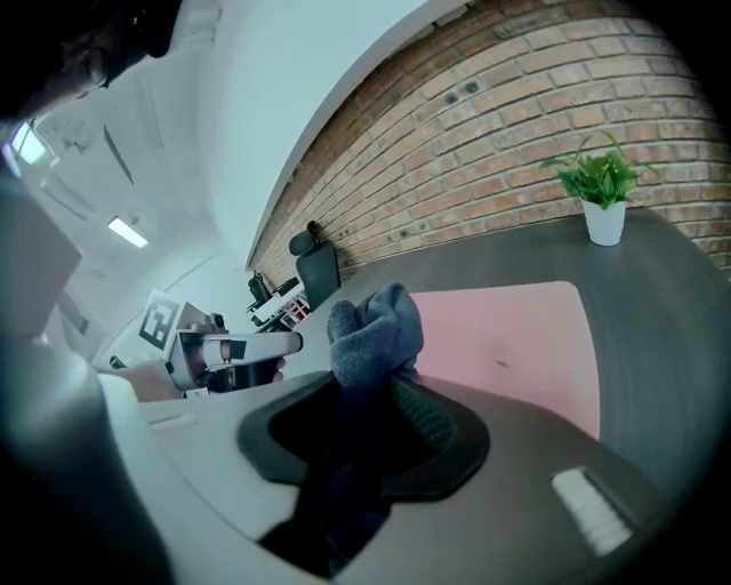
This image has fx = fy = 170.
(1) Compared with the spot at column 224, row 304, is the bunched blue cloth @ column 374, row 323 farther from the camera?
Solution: No
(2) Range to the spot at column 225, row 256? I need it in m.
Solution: Approx. 3.342 metres
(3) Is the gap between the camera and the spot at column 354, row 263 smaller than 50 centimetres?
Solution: No
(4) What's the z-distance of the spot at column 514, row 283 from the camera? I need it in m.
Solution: Approx. 0.281 metres
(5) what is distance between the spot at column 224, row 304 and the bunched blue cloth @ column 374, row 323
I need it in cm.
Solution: Approx. 451.7 centimetres
